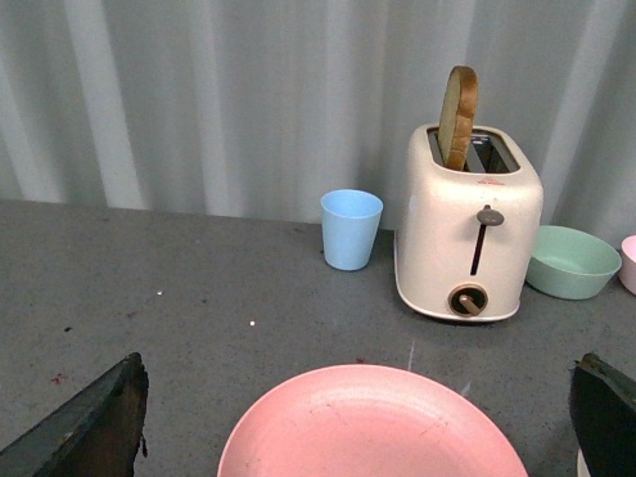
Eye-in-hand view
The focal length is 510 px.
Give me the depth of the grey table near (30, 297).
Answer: 22.8 in.
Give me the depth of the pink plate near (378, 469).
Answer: 15.9 in.
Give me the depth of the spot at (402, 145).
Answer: 28.3 in.
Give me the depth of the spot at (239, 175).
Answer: 29.7 in.
